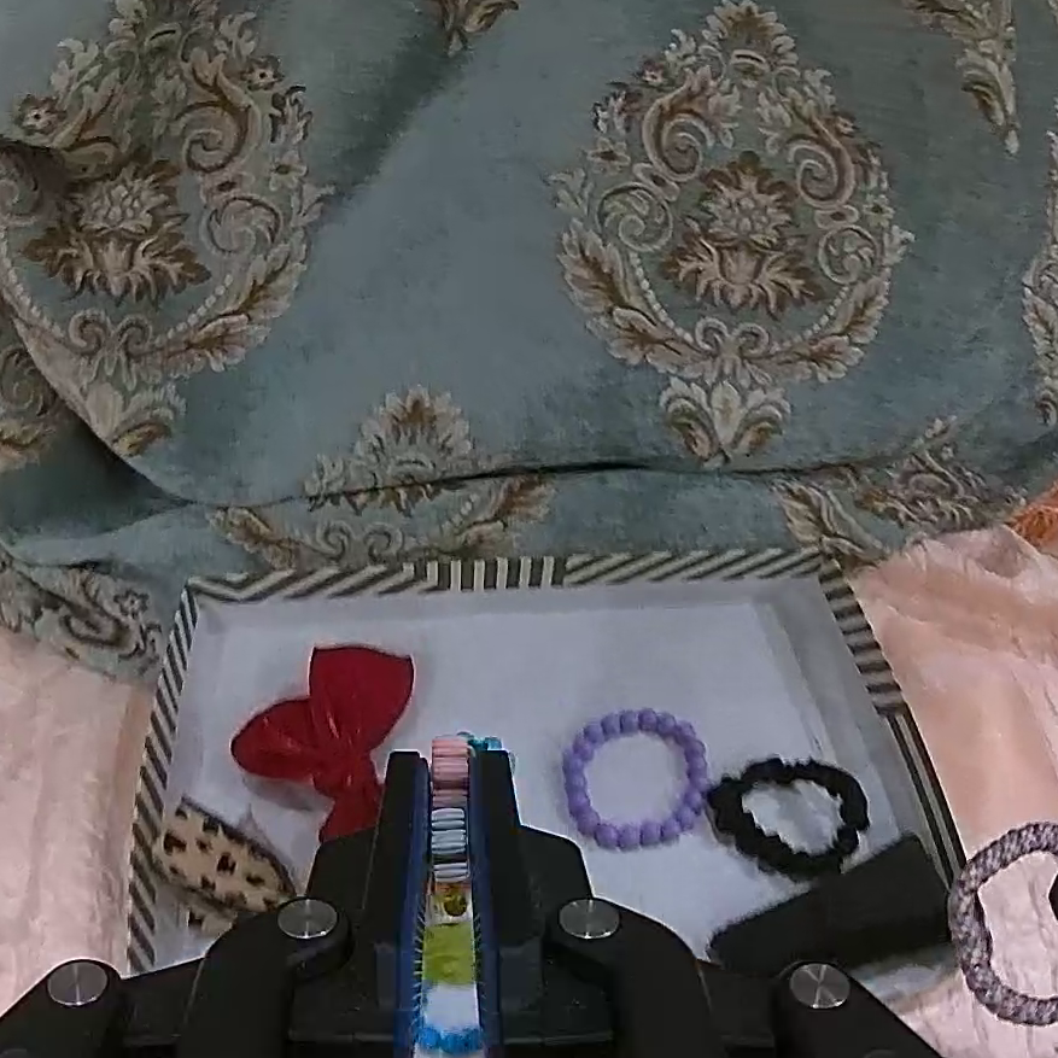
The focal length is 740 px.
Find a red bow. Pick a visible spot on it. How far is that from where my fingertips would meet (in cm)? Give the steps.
Where the fingertips would meet: at (450, 775), depth ≈ 13.1 cm
Red bow: at (320, 740), depth ≈ 29.3 cm
Forward = object depth − fingertip depth = 29.3 − 13.1 = 16.2 cm
Right of the fingertips ≈ -5.3 cm
Down from the fingertips ≈ 2.9 cm
Distance = √(forward² + right² + down²) = √(16.2² + (-5.3)² + 2.9²) = 17.3 cm
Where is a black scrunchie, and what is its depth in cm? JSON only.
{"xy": [729, 799], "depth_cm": 28.9}
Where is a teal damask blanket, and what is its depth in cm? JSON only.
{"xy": [448, 162], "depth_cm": 32.0}
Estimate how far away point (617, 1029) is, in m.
0.06
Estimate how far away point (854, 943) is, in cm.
22.3
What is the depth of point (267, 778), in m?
0.30
